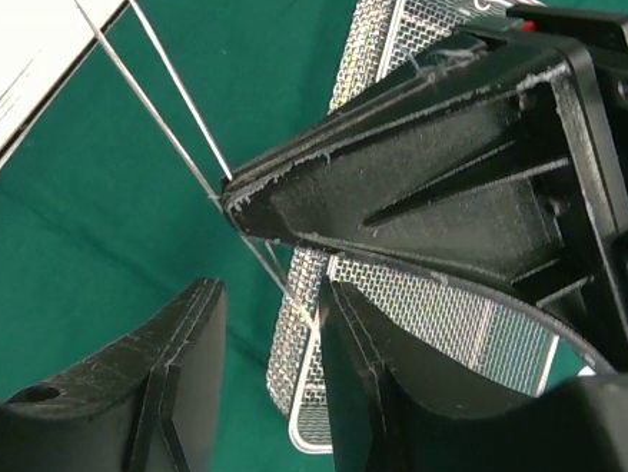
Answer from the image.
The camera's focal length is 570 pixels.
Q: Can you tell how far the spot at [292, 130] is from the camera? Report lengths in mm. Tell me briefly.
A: About 412mm.
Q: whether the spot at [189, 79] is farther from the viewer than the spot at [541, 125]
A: Yes
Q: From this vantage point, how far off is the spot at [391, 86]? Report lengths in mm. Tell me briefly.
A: Close to 150mm.
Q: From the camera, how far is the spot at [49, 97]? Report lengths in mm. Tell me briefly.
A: Estimated at 332mm.
